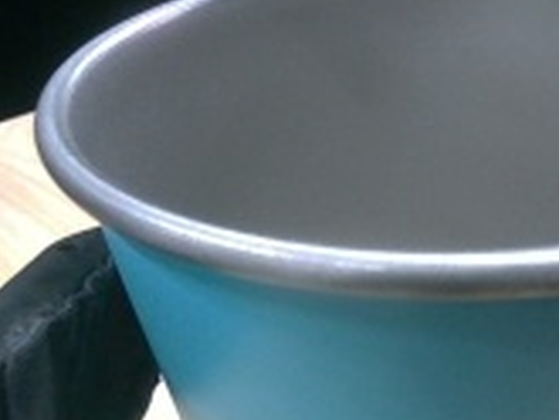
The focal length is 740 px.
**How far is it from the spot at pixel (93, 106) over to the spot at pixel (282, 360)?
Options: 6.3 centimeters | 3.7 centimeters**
3.7 centimeters

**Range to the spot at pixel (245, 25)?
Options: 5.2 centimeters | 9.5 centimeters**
9.5 centimeters

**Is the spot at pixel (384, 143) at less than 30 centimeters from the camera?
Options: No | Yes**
Yes

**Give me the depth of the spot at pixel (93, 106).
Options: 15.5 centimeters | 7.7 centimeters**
7.7 centimeters

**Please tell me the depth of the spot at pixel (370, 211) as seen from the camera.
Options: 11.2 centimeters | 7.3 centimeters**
11.2 centimeters

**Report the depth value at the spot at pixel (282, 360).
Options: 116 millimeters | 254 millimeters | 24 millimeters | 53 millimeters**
53 millimeters

